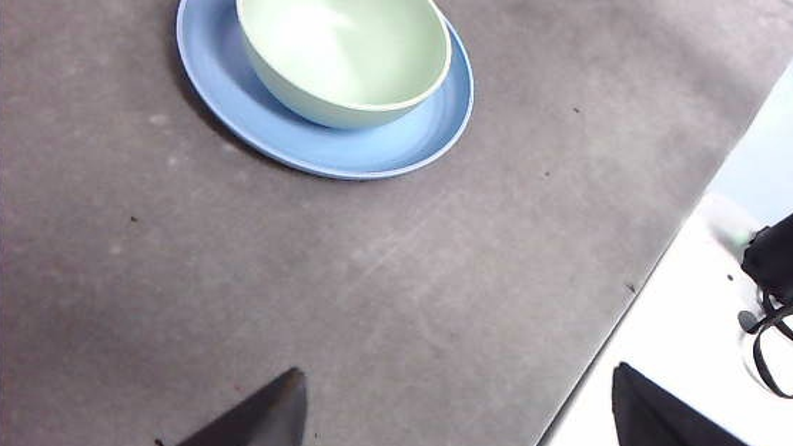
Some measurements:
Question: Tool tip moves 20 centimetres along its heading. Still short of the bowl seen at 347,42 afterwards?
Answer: Yes.

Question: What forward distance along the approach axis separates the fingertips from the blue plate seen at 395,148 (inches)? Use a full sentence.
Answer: Moving straight along its axis, the tool tip reaches the level of the blue plate seen at 395,148 after 13 inches.

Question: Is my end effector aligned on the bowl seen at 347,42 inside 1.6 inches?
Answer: No.

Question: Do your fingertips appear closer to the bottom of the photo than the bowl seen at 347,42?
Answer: Yes.

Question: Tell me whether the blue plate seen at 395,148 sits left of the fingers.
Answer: Yes.

